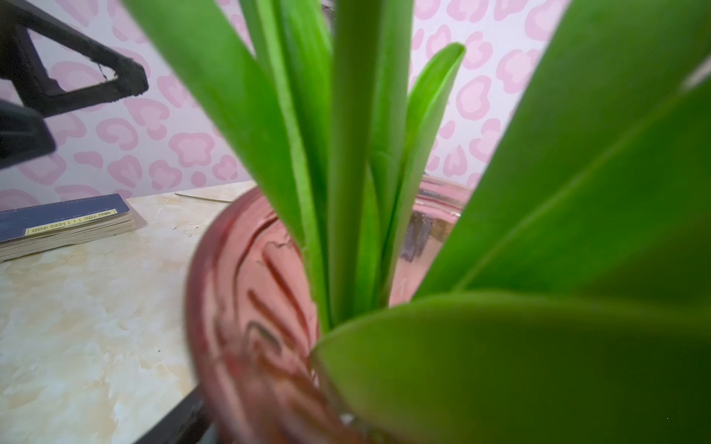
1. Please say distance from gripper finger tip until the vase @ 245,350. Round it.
0.04 m
